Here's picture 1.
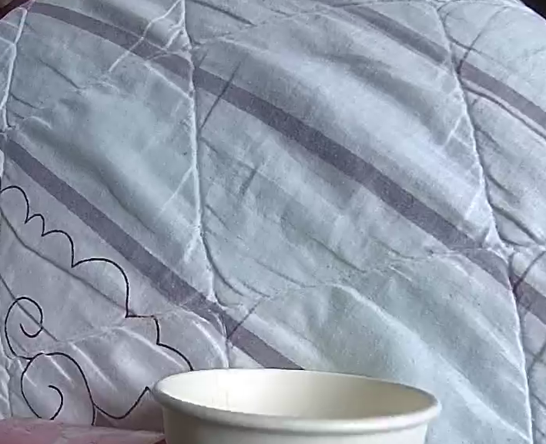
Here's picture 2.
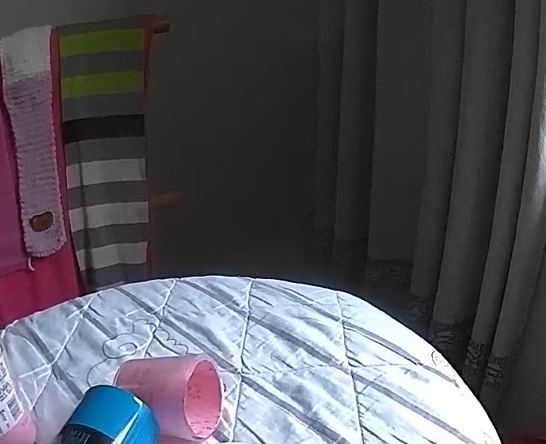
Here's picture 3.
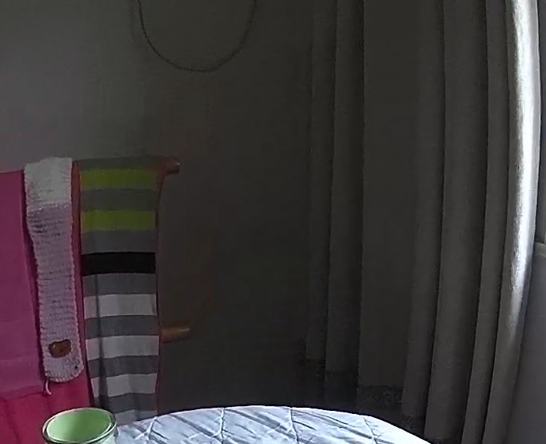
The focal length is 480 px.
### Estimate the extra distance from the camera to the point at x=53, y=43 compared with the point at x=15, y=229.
approximately 28.2 centimeters

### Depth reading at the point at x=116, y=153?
approximately 145.0 centimeters

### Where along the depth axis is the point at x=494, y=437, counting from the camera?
approximately 82.7 centimeters

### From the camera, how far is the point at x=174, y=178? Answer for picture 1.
approximately 16.7 centimeters

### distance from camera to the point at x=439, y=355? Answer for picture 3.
approximately 93.9 centimeters

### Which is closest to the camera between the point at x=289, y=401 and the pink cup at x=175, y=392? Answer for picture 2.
the pink cup at x=175, y=392

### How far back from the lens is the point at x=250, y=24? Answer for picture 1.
approximately 18.1 centimeters

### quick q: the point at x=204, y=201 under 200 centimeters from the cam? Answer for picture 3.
yes

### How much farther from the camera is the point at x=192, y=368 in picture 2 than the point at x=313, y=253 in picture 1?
16.5 centimeters

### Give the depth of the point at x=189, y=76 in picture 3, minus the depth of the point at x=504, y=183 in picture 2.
80.6 centimeters

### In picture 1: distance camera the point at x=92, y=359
approximately 15.6 centimeters

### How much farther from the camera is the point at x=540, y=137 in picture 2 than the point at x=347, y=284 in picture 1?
50.2 centimeters

